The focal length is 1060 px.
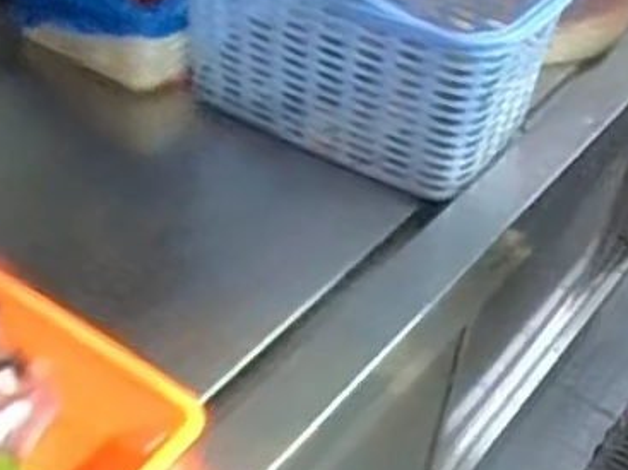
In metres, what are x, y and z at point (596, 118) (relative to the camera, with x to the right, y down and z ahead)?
(0.351, -0.144, 1.300)

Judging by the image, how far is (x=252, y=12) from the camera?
1.247 m

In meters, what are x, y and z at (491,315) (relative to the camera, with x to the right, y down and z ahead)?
(0.303, 0.136, 1.789)

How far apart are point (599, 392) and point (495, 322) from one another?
37.8 cm

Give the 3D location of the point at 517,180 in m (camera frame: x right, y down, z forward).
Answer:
(0.242, -0.065, 1.244)

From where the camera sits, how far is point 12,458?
3.067ft

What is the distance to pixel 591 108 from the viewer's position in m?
1.359

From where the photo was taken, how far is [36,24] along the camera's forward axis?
4.666ft

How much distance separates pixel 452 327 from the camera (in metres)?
1.200

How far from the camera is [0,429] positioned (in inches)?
37.43

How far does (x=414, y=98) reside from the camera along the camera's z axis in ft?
3.806

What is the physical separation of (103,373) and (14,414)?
8.6 cm

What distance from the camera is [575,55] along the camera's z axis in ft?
5.146

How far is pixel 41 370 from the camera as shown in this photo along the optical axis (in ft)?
3.265
